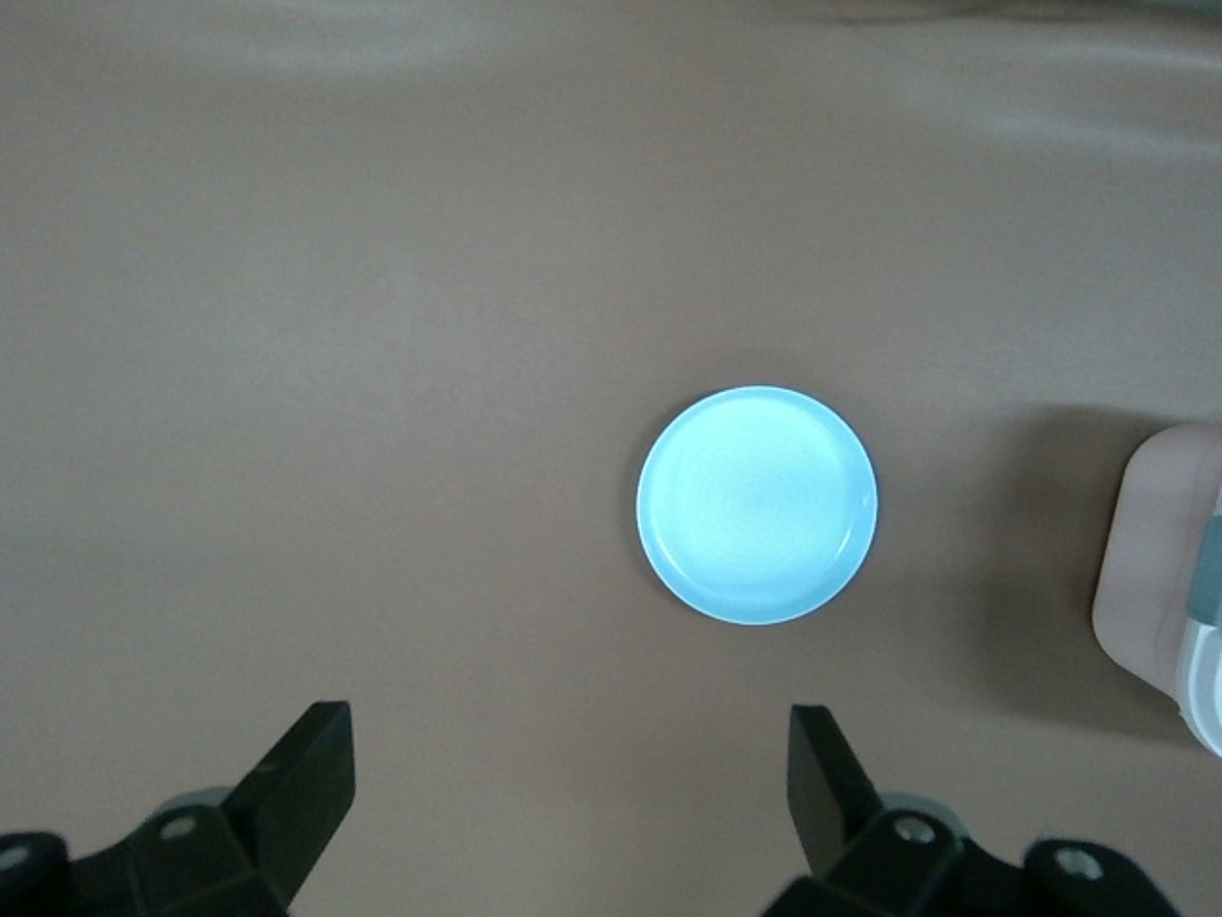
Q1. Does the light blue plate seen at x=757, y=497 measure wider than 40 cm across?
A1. nope

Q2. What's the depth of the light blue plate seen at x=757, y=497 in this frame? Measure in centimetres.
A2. 58.6

